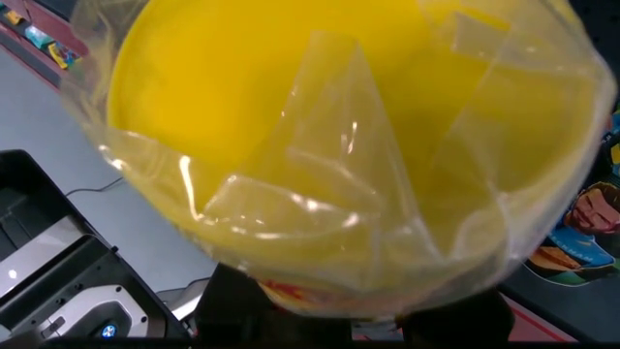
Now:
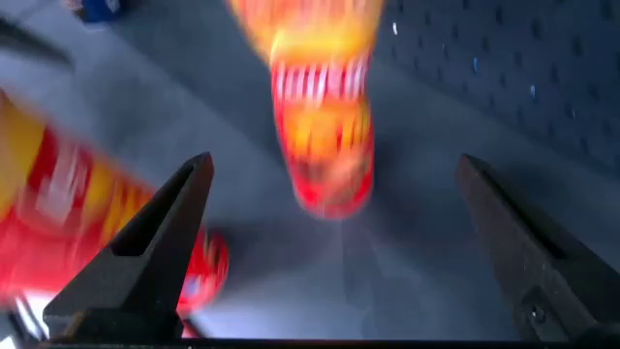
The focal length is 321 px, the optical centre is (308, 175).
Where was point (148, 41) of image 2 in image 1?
out of view
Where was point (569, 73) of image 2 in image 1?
out of view
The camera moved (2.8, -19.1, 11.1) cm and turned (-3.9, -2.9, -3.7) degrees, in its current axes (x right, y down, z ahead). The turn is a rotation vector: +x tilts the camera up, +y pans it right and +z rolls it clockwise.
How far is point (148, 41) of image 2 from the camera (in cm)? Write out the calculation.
Same point in image 1: out of view, so can't triangulate
Depth by eye ~ 37.7 cm
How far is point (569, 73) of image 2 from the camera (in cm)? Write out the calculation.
Same point in image 1: out of view, so can't triangulate
Depth by eye ~ 21.8 cm
